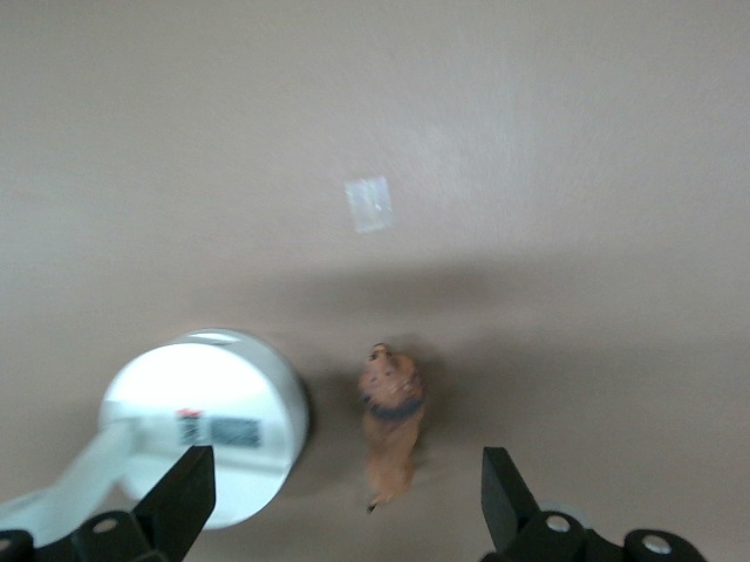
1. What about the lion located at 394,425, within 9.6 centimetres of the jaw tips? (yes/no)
yes
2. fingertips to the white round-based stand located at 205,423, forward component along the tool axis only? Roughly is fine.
about 11 centimetres
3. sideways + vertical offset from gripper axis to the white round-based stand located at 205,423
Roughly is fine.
left by 9 centimetres, down by 3 centimetres
